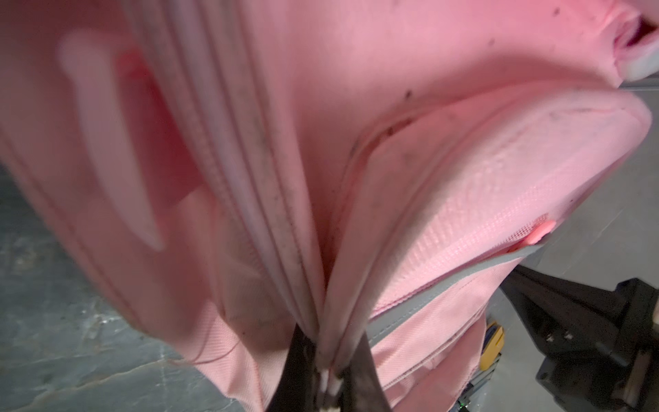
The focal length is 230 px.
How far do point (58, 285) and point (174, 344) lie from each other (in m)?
0.045

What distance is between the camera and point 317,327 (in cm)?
7.2

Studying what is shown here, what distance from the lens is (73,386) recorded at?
88 millimetres

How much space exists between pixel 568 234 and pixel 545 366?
1.925ft

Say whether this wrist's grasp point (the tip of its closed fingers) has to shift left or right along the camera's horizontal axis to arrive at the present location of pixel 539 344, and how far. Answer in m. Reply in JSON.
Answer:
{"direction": "right", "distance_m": 0.189}

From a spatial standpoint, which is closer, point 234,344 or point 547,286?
point 234,344

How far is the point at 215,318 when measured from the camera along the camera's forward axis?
0.324ft

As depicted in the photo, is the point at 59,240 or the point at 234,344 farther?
the point at 234,344

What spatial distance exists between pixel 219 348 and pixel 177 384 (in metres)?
0.032

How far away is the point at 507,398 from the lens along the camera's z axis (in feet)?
2.048

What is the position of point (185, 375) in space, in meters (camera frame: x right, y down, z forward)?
(-0.070, 0.082, 0.112)

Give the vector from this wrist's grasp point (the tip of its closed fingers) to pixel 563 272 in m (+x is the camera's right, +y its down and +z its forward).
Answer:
(0.604, 0.133, 0.498)

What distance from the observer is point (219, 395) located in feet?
0.416

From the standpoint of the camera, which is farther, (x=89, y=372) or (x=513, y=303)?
(x=513, y=303)

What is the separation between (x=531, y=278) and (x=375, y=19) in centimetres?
24.9

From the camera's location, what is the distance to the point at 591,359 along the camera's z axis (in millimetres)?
174

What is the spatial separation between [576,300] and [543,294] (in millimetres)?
20

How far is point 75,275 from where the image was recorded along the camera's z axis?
0.257ft

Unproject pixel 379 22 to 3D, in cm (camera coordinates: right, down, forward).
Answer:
(1.0, -3.3, 4.7)

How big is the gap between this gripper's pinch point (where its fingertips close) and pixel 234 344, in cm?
4.7

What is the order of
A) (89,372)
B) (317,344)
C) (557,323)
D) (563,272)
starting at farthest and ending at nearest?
(563,272), (557,323), (89,372), (317,344)

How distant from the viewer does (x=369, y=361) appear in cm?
6.0

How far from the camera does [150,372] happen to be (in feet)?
0.336

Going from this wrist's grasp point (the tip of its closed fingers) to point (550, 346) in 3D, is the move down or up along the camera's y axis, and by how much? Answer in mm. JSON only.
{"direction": "down", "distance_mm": 71}

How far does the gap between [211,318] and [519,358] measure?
848mm

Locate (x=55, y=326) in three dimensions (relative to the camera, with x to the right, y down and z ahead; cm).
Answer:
(-9.5, 4.2, 8.0)

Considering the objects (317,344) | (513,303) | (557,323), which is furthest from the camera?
(513,303)
